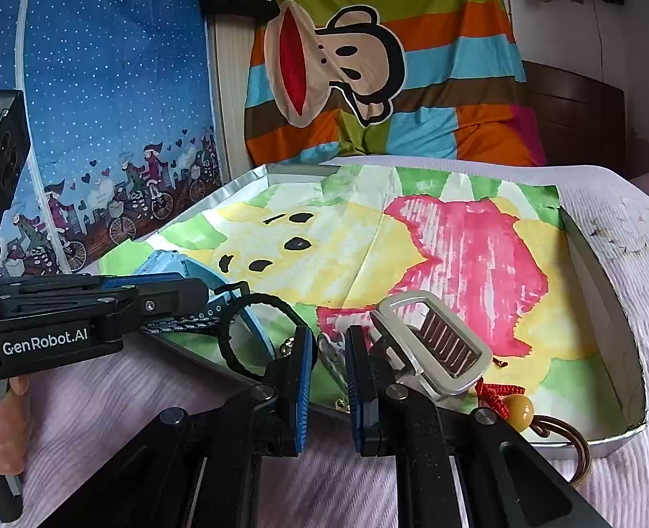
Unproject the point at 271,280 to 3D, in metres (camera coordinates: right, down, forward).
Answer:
(-0.038, 0.012, 0.211)

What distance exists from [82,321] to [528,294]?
24.7cm

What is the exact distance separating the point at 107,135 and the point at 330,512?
0.956 metres

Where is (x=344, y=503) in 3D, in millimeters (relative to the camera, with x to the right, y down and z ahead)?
(8, 95, 88)

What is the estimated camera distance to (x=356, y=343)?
0.338 feet

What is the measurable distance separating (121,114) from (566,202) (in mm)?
1042

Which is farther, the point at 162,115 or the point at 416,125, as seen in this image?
the point at 416,125

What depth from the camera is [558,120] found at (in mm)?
944

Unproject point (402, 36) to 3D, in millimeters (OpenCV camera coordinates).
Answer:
(362, -1051, 1035)

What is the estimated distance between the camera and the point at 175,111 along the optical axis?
32.41 inches

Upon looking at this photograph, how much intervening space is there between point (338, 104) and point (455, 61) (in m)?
0.564

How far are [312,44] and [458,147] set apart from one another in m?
0.792

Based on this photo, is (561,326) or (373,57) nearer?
(561,326)

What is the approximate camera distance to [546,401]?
109mm

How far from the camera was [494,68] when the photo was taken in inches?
35.71

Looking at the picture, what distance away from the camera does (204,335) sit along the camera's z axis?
163 millimetres

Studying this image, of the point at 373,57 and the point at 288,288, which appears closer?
the point at 288,288

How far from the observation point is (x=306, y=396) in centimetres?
8.5

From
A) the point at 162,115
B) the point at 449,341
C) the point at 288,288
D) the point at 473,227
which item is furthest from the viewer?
the point at 162,115

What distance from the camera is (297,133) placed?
113.9 centimetres

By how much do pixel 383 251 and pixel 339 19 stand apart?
1441 millimetres

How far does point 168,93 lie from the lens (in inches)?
30.44

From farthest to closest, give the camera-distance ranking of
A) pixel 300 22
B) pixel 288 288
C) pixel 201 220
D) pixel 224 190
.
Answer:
pixel 300 22 > pixel 224 190 > pixel 201 220 > pixel 288 288
